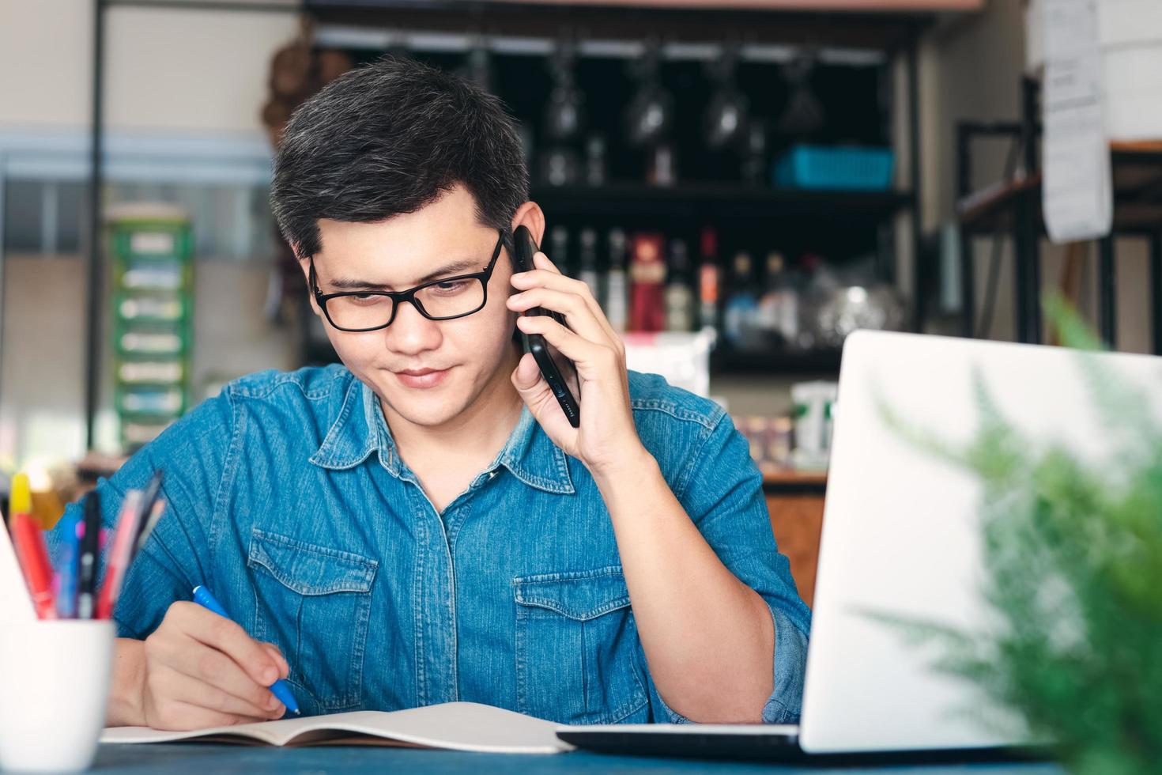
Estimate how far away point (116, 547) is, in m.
0.619
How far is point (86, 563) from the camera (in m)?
0.616
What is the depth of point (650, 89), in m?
3.174
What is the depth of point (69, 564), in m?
0.611
